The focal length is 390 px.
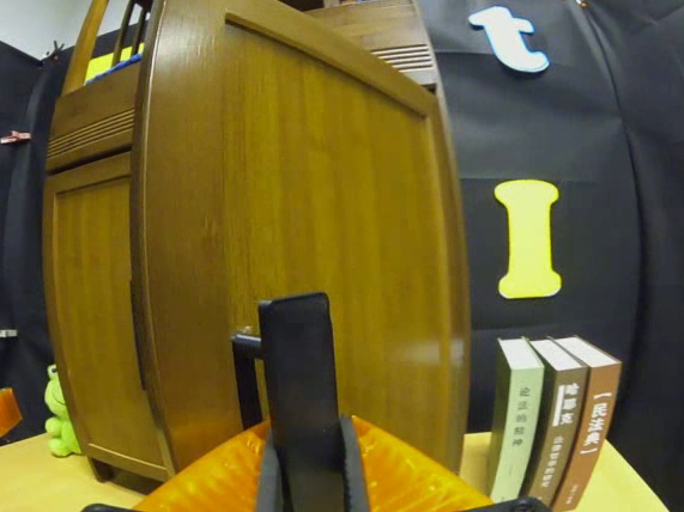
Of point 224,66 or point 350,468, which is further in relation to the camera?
point 224,66

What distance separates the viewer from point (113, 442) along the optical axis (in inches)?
16.92

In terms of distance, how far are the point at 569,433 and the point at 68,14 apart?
2.634 meters

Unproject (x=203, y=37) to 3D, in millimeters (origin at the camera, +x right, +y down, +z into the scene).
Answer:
(-65, -120, 149)

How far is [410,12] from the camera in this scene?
0.352 m

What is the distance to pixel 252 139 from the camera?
0.180 metres

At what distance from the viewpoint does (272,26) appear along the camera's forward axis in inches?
7.40

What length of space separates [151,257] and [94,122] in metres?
0.464

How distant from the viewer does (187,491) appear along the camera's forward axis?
82 mm

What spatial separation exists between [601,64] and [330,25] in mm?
1036

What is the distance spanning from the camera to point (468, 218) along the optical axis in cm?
92.3

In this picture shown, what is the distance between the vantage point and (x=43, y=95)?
2.997 feet

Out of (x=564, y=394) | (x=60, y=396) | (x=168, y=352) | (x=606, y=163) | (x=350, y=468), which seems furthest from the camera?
(x=606, y=163)

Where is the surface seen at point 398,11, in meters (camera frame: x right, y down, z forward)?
(0.072, -0.317, 0.356)

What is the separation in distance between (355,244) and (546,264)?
0.836 meters

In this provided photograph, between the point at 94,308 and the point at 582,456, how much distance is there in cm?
68.0

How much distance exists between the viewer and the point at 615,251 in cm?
85.9

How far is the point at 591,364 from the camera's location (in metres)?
0.374

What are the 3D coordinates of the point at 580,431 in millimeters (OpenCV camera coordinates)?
(302, 247, 365)

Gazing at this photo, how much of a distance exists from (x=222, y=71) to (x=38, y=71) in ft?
4.688

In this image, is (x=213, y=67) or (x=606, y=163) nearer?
(x=213, y=67)

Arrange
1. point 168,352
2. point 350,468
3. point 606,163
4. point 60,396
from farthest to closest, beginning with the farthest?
1. point 606,163
2. point 60,396
3. point 168,352
4. point 350,468

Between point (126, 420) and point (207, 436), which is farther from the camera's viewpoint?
point (126, 420)
